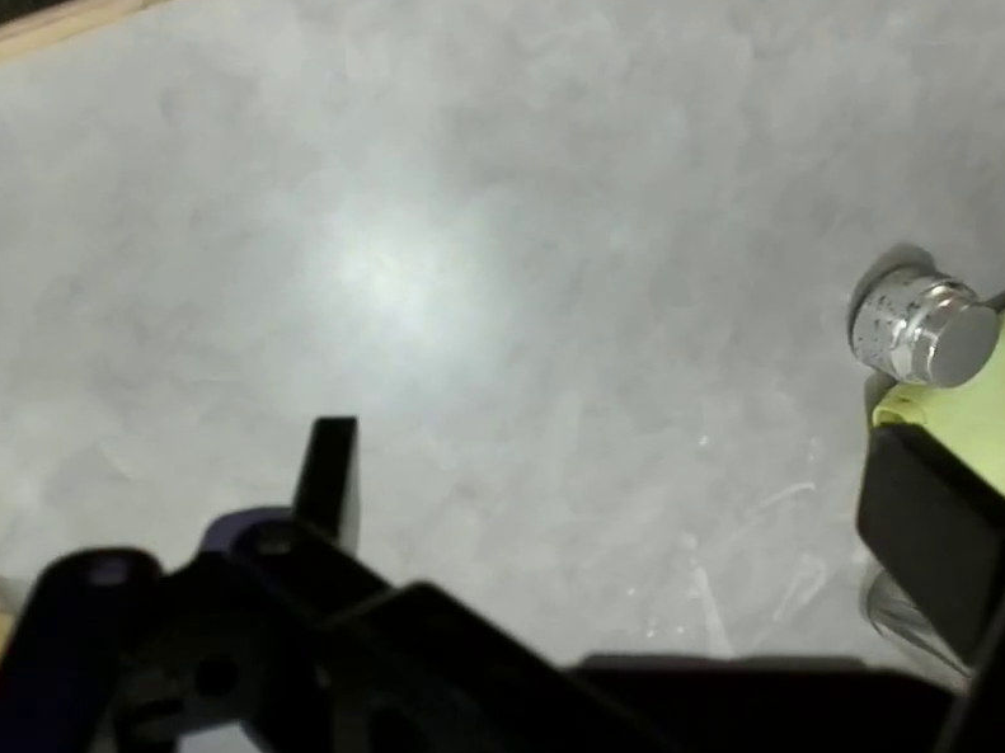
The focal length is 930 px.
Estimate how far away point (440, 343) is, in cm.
54.7
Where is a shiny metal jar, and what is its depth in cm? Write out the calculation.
Location: (926, 328)
Endpoints: (898, 380), (950, 277)
Size in the image = √((950 − 898)² + (380 − 277)²) = 115 px
True size ≈ 7.9 cm
Depth = focal length × true size ÷ size in the image = 930 × 7.9 ÷ 115 = 63.9 cm
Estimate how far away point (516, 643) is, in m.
0.090
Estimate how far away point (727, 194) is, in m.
0.582
